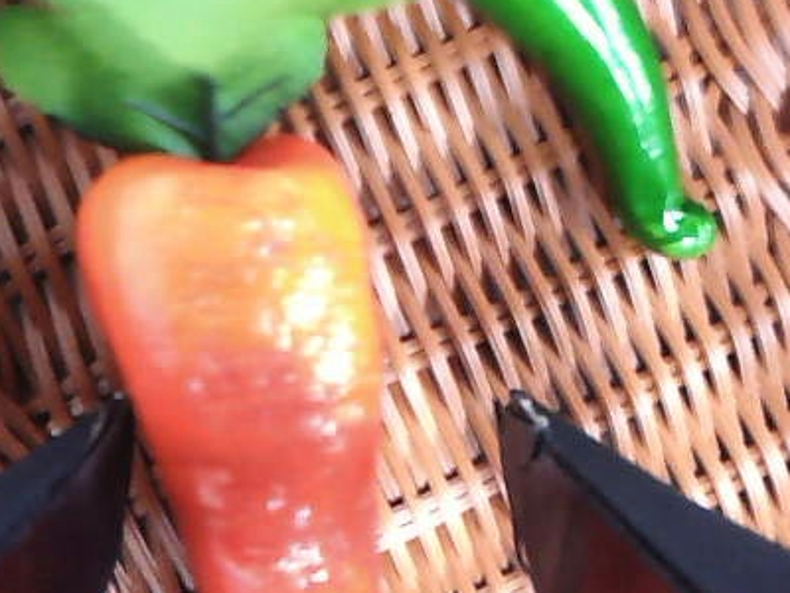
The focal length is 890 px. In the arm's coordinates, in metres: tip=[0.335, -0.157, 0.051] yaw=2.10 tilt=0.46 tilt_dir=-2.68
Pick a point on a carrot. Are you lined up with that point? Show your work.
Carrot: at (245, 398)
Where the gripper would land: (319, 434)
Error right in the picture: about -0.011 m
Error up in the picture: about 0.009 m
Picture right, in the arm's axes = (cos(yaw), sin(yaw)) = (cos(2.10), sin(2.10)) = (-0.505, 0.863)
Picture up, in the arm's axes = (-sin(yaw), cos(yaw)) = (-0.863, -0.505)
Move = error right * picture right + error up * picture up = -0.011 * (-0.505, 0.863) + 0.009 * (-0.863, -0.505) = (-0.002, -0.014) m
Target = tip + move = (0.335, -0.157) + (-0.002, -0.014) = (0.333, -0.171) m
Distance to move = sqrt((-0.002)^2 + (-0.014)^2) = 0.014 m
Lined up (within 0.02 m)? 0.014 < 0.02, so yes
